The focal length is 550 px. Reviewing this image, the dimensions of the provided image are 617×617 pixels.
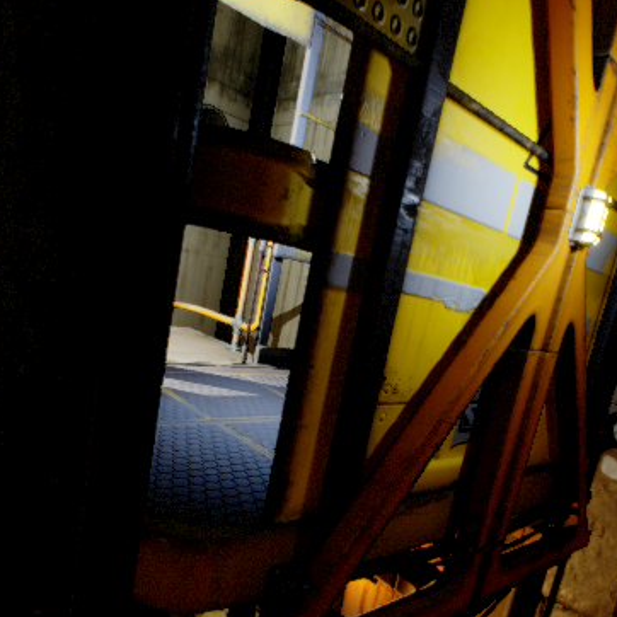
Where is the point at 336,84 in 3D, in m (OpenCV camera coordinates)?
(0.54, -3.78, 10.12)

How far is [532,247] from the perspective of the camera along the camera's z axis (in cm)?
202

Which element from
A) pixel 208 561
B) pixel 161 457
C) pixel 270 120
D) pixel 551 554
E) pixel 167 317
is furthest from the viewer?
pixel 270 120

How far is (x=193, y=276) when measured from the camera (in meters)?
11.5

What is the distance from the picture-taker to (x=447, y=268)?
1.83m

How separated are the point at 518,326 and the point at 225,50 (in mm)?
10662

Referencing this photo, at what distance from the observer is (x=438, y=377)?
5.95 ft

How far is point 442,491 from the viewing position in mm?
2084

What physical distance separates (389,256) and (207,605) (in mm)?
1107

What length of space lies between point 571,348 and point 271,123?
10.1 m

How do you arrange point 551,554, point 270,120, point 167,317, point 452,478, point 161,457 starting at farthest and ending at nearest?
point 270,120
point 551,554
point 161,457
point 452,478
point 167,317

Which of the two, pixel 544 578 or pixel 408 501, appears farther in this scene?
pixel 544 578

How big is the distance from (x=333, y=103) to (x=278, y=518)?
9545mm

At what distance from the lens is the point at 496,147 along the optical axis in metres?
1.87

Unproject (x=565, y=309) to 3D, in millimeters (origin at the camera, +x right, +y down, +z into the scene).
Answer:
(1016, 9, 2095)

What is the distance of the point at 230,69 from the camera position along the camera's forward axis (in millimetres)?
11308

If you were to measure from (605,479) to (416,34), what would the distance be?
3225mm

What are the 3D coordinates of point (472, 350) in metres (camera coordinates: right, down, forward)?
(0.56, 0.15, 1.82)

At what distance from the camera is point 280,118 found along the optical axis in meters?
11.3

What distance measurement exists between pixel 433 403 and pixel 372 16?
108 cm

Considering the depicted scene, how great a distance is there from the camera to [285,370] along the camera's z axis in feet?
16.3

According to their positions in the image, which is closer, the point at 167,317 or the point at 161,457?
the point at 167,317

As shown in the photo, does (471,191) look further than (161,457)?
No
